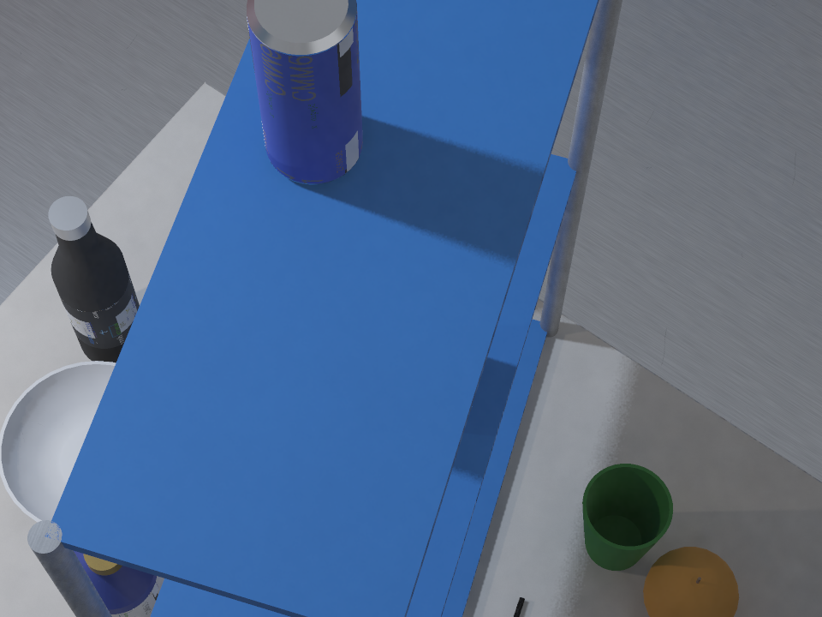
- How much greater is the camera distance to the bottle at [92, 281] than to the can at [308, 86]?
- Just about 1.8 ft.
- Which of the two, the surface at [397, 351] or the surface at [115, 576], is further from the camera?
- The surface at [115, 576] is more distant.
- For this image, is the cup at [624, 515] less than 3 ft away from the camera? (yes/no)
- No.
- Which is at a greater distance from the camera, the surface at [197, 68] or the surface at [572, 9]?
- My answer is the surface at [197, 68].
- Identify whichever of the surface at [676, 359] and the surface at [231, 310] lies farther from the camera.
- The surface at [676, 359] is more distant.
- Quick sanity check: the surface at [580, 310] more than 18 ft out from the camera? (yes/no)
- No.
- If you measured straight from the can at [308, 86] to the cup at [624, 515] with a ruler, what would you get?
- ~2.4 ft
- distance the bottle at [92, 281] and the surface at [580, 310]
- About 3.6 ft apart.
